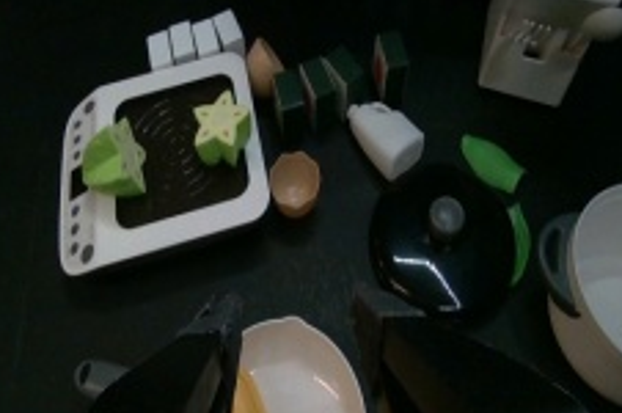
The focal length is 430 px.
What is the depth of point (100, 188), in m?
0.340
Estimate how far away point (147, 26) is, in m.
0.497
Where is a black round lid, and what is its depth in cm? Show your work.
Pixel: (441, 240)
Edges: (370, 239), (513, 239)
Span in pixels = 513 - 370 = 143 px
Actual span ≈ 10.7 cm
Distance from the camera = focal length * actual span / span in pixels = 430 * 10.7 / 143 = 32.2 cm
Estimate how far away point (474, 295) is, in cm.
30.8
